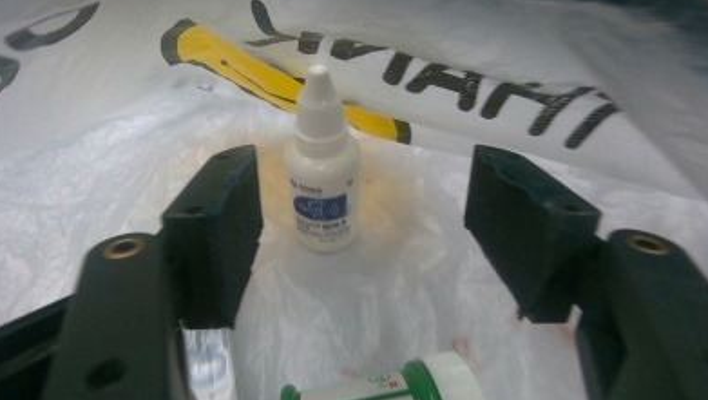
Determine whether the spot at pixel <220, 192> or the spot at pixel <84, 243> is closer to the camera. Answer in a sentence.
Answer: The spot at pixel <220, 192> is closer to the camera.
For the log: distance between the spot at pixel <524, 332> and the spot at pixel <285, 114> in cm? Tell me briefly.
Answer: Approximately 17.4 centimeters.
What's the as-the-crow-flies distance from the spot at pixel <220, 192> to the spot at pixel <207, 123> in cm? Tell me briefly.
Answer: 15.8 centimeters
From the spot at pixel <89, 223>, how far is the spot at pixel <84, 243> in cm? Tell me briefly.
Answer: Roughly 1.1 centimeters.
I want to know how far the spot at pixel <89, 223> is from the camera. (Unit: cm) Tell me briefly.
Answer: About 17.7 centimeters from the camera.
Is the spot at pixel <250, 107> farther from the camera than the spot at pixel <524, 332>, or is it the other way around? Answer in a sentence.
Answer: That would be the spot at pixel <250, 107>.
